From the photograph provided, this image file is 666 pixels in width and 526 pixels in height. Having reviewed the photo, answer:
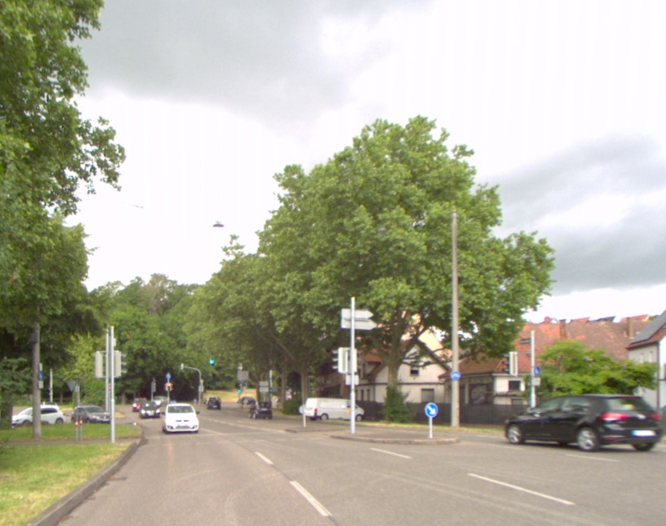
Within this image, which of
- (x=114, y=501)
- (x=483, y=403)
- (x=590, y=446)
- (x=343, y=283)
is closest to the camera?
(x=114, y=501)

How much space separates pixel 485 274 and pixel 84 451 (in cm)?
3014

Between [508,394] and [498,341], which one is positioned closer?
[498,341]

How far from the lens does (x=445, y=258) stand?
1319 inches

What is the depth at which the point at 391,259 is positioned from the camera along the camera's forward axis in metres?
31.7

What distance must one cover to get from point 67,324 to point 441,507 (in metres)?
25.7

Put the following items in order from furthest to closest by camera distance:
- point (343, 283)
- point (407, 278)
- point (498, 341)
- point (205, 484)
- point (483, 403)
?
point (483, 403) → point (498, 341) → point (343, 283) → point (407, 278) → point (205, 484)

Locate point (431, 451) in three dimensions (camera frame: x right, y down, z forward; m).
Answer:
(2.62, 5.10, 15.30)

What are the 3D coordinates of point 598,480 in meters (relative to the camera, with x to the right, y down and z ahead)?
(4.51, 3.79, 10.11)

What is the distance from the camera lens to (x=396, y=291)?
30.0 metres

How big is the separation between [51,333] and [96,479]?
67.2 feet

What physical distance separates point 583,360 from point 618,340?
36645mm

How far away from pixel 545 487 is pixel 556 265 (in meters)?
30.0

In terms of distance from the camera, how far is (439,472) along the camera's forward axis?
11129mm

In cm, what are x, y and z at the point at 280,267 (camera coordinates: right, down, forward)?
(-385, 35, 4017)

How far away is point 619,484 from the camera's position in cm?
989

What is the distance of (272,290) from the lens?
38.1 meters

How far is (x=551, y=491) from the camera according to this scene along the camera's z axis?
897cm

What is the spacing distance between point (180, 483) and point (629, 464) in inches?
366

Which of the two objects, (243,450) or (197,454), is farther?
(243,450)

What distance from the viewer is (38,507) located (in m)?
6.72

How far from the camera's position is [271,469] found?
11.9 m
